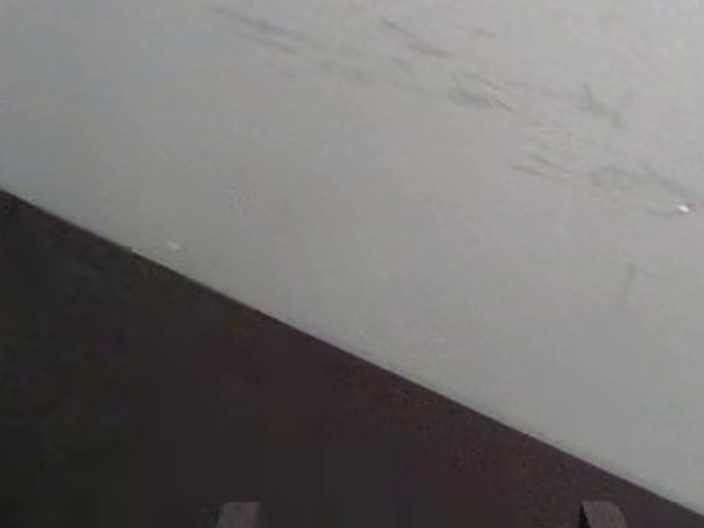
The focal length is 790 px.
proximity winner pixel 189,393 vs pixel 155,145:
pixel 189,393
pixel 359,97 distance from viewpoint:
423 mm
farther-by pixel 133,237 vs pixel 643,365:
88 mm
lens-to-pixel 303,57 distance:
426 mm
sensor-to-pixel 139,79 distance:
465 mm
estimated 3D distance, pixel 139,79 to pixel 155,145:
39 mm
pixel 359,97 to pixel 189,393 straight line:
177 mm
